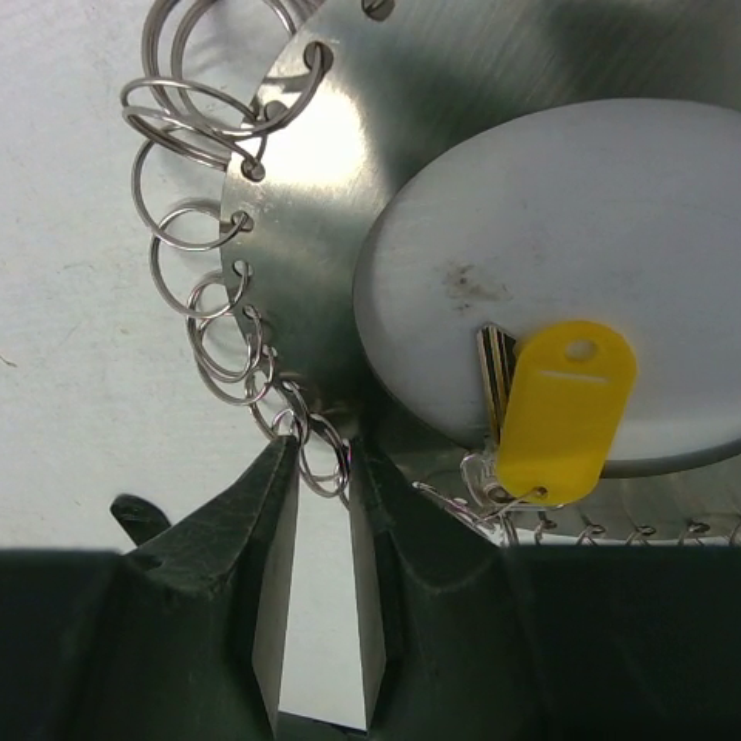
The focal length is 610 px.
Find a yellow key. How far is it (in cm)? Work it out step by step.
Location: (578, 369)
Endpoints: (507, 401), (618, 424)
Apparent size = √((618 - 507)² + (424 - 401)²) = 113 px
Actual size ≈ 2.2 cm
Depth = focal length × actual size / apparent size = 610 × 2.2 / 113 = 11.9 cm
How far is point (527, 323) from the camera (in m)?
0.12
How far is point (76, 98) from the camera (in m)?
0.11
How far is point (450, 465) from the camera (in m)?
0.15
